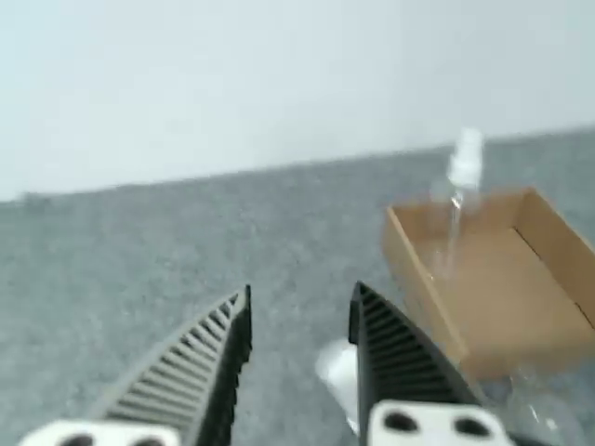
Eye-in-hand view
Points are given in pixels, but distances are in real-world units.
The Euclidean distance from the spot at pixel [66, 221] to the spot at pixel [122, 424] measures 44.8 cm.
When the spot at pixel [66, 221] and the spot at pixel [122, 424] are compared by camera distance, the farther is the spot at pixel [66, 221].
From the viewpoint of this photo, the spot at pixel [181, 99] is 50.9 cm away.
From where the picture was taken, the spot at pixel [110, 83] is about 48.6 cm away.
